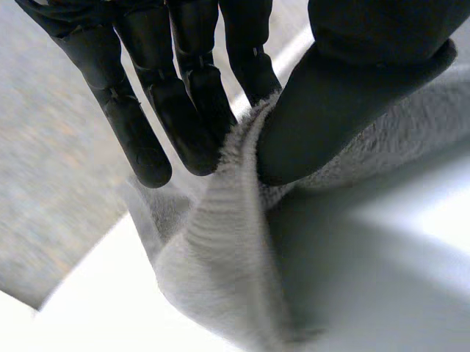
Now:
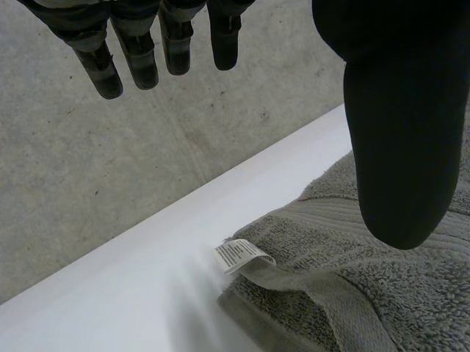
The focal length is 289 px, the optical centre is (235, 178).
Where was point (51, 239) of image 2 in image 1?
[102, 194]
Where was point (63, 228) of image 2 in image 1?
[110, 180]
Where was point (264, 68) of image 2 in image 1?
out of view
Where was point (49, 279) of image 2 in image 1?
[114, 229]
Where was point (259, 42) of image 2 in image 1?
out of view
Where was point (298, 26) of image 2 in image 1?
out of view
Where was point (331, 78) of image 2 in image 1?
out of view
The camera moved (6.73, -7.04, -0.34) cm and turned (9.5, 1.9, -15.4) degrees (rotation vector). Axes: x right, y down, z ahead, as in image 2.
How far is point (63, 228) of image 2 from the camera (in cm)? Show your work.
In image 1: (110, 180)
Lens distortion: small
Corrected for the turn = (110, 180) rotated by (-9.5, -1.9, 15.4) degrees = (95, 193)
Parallax in y = 193 − 228 = -35 px
Pixels from centre = 193 − 178 = 15 px
Depth = (focal length × move down − pixels from centre × move ahead) ÷ parallax = (289 × (-7.04) − 15 × (-0.34)) ÷ (-35) = (-2034.56 − (-5.1)) ÷ (-35) = -2029.46 ÷ (-35) = 58.0 cm
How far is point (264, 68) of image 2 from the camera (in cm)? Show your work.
In image 1: out of view, so can't triangulate
Estimated depth ≈ 71.0 cm
